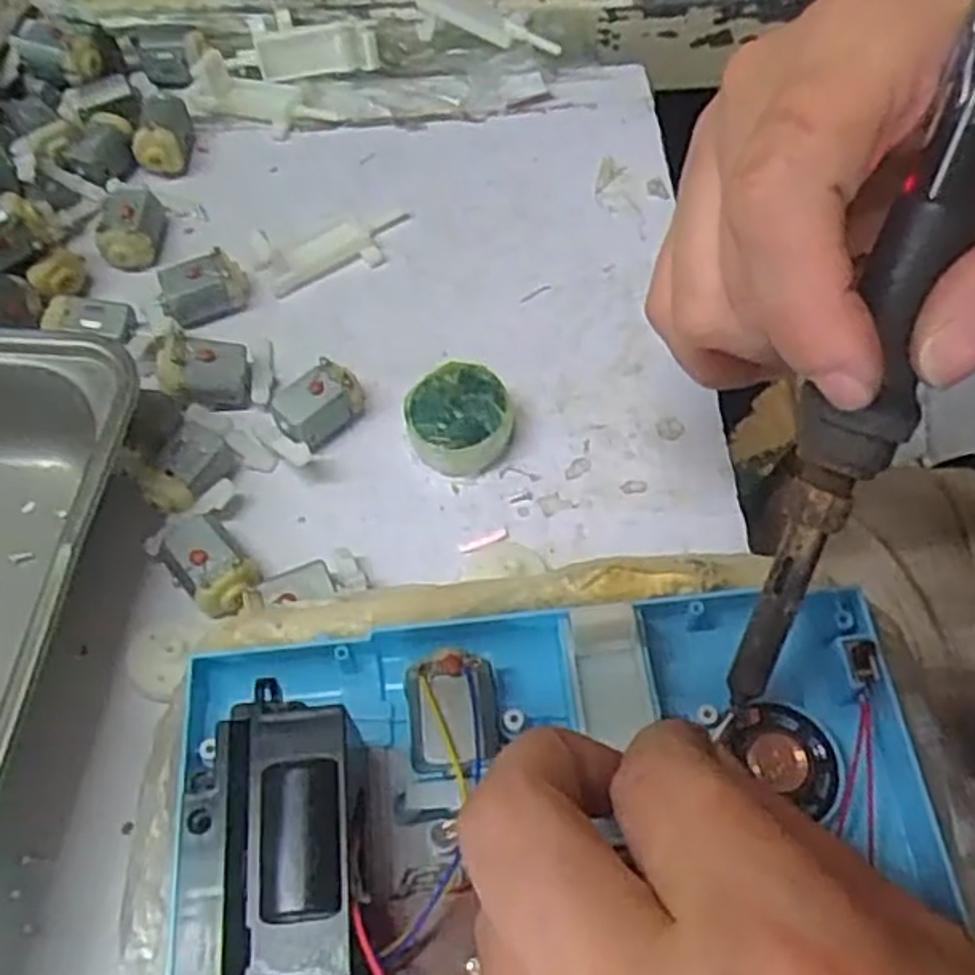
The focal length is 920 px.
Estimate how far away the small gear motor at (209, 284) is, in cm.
31.9
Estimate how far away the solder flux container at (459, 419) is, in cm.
29.1
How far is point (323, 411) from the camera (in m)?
0.285
